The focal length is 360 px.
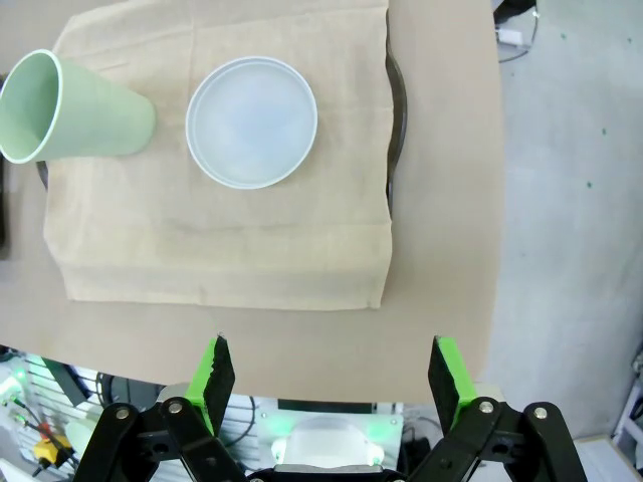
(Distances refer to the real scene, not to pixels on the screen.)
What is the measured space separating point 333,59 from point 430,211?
0.17m

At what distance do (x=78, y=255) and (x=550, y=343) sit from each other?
1603 millimetres

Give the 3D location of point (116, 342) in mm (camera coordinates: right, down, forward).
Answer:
(-268, 120, 400)

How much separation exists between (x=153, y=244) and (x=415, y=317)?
284 mm

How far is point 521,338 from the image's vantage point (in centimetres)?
131.2

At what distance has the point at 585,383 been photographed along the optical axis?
1321 mm

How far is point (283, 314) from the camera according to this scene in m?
0.37

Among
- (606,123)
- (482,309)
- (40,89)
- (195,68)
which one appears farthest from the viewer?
(606,123)

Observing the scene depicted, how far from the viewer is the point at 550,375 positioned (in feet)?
4.36

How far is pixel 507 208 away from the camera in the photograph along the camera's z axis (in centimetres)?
123.2

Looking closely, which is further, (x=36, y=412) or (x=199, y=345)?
(x=36, y=412)

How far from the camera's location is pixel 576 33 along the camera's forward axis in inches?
42.06

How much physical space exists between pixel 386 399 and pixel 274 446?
0.28 metres

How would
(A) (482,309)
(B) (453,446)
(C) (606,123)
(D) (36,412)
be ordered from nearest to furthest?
(B) (453,446) < (A) (482,309) < (D) (36,412) < (C) (606,123)

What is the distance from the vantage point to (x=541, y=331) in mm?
1300

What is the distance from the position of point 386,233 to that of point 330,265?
0.06 meters

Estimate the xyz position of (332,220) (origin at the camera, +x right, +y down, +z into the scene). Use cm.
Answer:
(0.5, -2.6, 33.7)

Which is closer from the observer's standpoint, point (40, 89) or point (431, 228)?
point (40, 89)

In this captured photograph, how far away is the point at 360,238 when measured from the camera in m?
0.33

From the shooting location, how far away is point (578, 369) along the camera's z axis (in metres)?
1.31

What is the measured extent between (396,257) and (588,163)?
131.3 cm

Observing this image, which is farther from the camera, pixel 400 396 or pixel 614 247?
pixel 614 247

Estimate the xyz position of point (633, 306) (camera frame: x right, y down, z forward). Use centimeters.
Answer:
(141.5, 26.9, 124.1)
